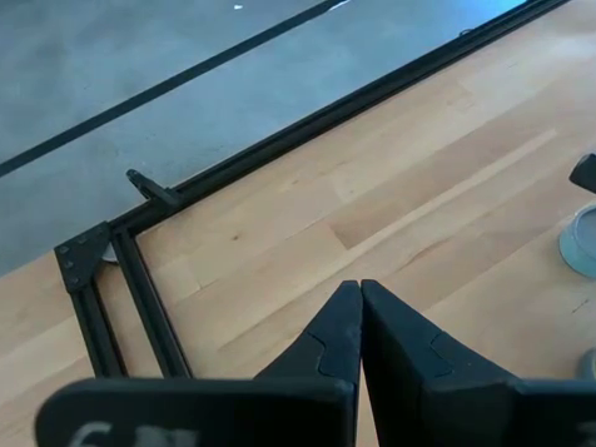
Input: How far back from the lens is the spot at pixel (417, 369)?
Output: 2.4 in
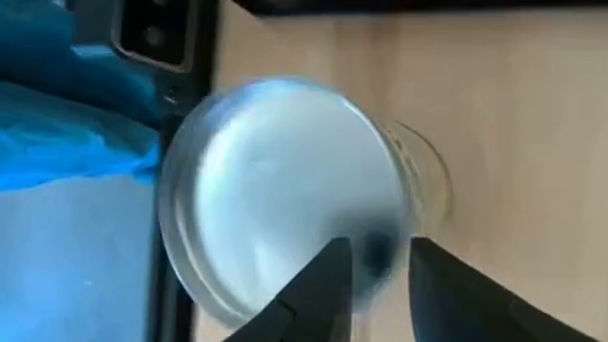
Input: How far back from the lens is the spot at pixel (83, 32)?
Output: 8.0 in
